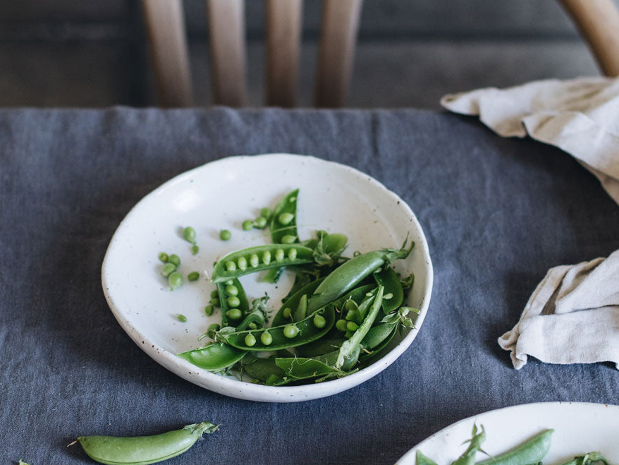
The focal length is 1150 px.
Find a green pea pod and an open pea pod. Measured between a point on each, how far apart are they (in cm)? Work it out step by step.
Green pea pod: pixel (144, 446), depth ≈ 63.9 cm
Open pea pod: pixel (283, 333), depth ≈ 68.2 cm
Gap across the image ≈ 9.6 cm
Depth gap = 68.2 - 63.9 = 4.3 cm
Distance = sqrt(gap across the image^2 + depth gap^2) = sqrt(9.6^2 + 4.3^2) = 10.5 cm
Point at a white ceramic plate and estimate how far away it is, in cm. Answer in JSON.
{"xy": [230, 208], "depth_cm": 77.6}
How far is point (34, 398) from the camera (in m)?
0.673
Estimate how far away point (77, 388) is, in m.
0.679
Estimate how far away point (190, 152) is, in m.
0.833
